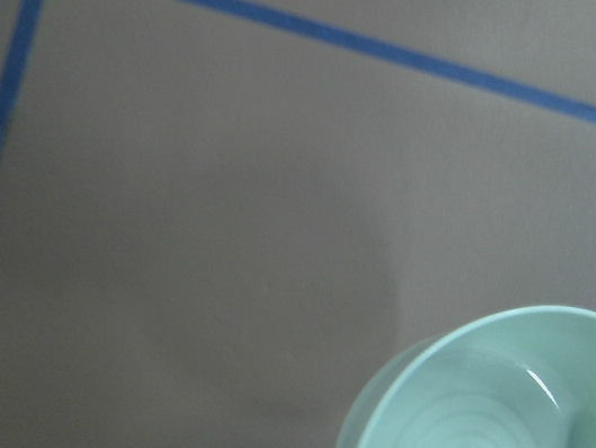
the spot at pixel (92, 35) camera distance:
26.6 centimetres
est. distance the spot at pixel (504, 33) to the spot at pixel (593, 410):
20.9 centimetres
measured depth of the spot at pixel (478, 159):
29.6 centimetres
the spot at pixel (296, 419) range from camera:
26.4 centimetres
sensor-to-spot at pixel (504, 33) distance:
30.6 centimetres
